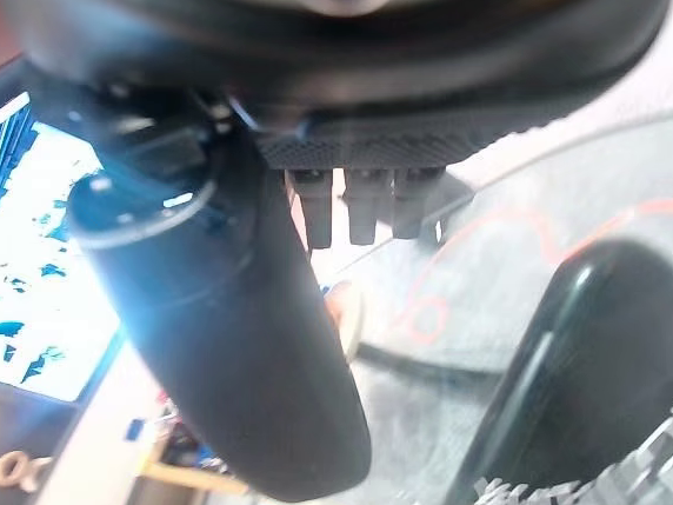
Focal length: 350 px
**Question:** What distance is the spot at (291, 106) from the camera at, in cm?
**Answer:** 5.4

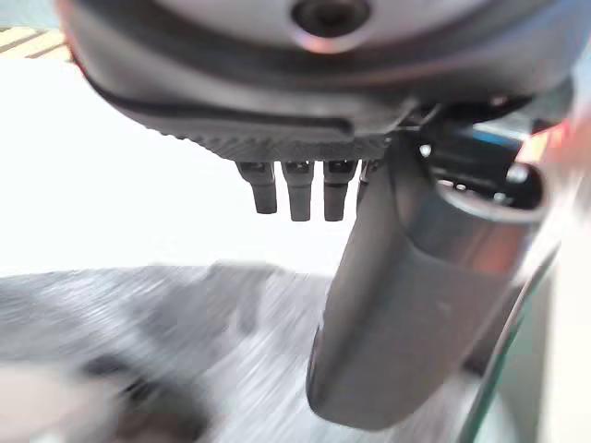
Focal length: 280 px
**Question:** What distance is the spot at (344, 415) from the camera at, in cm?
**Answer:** 8.8

